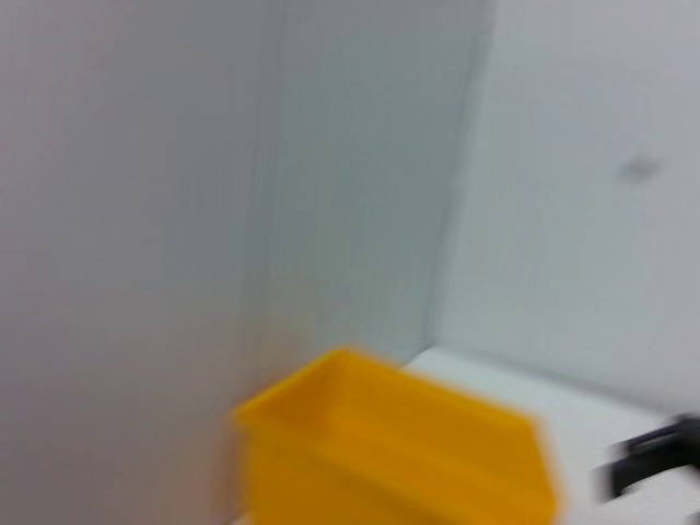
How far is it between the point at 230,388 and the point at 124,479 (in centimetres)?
10.4

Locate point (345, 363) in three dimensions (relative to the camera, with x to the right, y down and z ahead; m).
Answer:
(0.002, 0.086, 0.585)

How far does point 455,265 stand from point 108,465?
53.0 cm

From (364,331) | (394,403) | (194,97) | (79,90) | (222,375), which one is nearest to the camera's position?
(79,90)

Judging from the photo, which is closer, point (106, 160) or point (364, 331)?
point (106, 160)

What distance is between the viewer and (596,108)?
2.387 feet

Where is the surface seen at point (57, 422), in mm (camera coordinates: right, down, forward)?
(-156, 86, 369)

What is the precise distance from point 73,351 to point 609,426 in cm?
58.4

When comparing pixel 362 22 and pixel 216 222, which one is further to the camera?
pixel 362 22

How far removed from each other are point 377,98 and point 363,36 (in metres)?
0.063

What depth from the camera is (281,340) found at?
55.5 centimetres

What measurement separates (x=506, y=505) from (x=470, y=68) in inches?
19.14

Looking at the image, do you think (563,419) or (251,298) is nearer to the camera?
(251,298)

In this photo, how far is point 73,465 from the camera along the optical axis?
0.387m

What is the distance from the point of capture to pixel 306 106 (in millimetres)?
505

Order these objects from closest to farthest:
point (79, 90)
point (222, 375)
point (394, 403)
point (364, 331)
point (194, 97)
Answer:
1. point (79, 90)
2. point (194, 97)
3. point (222, 375)
4. point (394, 403)
5. point (364, 331)

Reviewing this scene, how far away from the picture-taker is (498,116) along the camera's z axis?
0.775 meters

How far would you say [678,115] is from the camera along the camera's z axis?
2.280ft

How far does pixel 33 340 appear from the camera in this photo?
34.3 centimetres

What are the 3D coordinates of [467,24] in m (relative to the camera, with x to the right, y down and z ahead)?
(0.138, -0.267, 0.741)

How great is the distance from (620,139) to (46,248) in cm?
60.6

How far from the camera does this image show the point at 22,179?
31.5cm

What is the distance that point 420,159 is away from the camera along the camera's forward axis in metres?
0.720
